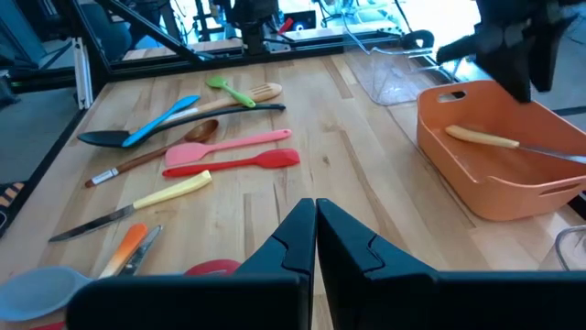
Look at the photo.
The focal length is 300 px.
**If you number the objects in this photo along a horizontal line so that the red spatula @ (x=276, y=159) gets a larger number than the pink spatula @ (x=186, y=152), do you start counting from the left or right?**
Left

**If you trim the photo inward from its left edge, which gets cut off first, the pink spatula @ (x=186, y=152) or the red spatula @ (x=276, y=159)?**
The pink spatula

